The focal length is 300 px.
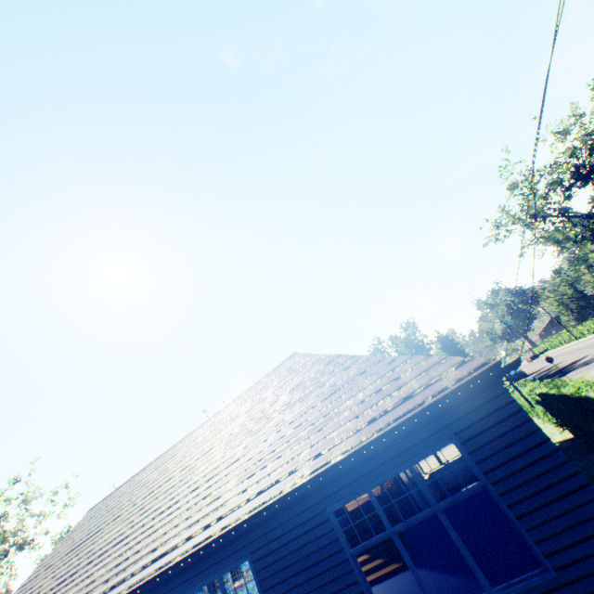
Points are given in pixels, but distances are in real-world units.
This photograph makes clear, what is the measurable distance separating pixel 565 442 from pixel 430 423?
10254 millimetres

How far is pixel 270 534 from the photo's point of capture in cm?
627

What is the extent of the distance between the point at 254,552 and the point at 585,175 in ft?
155

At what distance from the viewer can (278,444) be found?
7762 millimetres

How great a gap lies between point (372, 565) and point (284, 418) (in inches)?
243

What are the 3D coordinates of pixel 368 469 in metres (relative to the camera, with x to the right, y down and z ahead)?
(1.36, 3.31, 5.70)

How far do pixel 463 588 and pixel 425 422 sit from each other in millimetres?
4915

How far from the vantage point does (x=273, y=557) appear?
6.12m

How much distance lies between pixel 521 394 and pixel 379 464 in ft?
9.36

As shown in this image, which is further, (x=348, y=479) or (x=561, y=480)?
(x=348, y=479)

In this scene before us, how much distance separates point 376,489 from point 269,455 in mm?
9163

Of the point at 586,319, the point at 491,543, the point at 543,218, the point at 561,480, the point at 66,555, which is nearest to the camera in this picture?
the point at 561,480

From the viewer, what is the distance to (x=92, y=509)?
52.4 ft

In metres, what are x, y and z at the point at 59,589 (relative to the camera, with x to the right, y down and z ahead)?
(-8.28, 10.22, 10.37)

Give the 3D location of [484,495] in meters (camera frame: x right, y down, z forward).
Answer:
(6.97, 7.35, 11.02)

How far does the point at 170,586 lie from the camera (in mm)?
7078

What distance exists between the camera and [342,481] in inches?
231

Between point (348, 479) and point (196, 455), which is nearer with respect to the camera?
point (348, 479)

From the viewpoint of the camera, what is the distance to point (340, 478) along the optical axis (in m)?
5.90

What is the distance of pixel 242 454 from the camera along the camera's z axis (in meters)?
8.73

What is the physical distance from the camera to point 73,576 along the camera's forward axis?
411 inches

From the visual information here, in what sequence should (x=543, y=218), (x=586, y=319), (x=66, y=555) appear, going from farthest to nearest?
(x=586, y=319), (x=543, y=218), (x=66, y=555)

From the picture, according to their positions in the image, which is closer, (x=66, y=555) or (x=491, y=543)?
(x=491, y=543)
